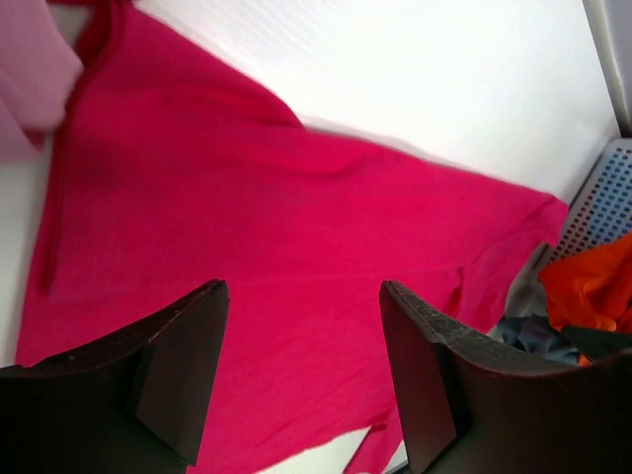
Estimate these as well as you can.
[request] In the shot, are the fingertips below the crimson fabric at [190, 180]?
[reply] yes
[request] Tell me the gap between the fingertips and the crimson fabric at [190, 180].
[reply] 8.1 centimeters
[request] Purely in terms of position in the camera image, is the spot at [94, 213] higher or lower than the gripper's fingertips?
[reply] higher
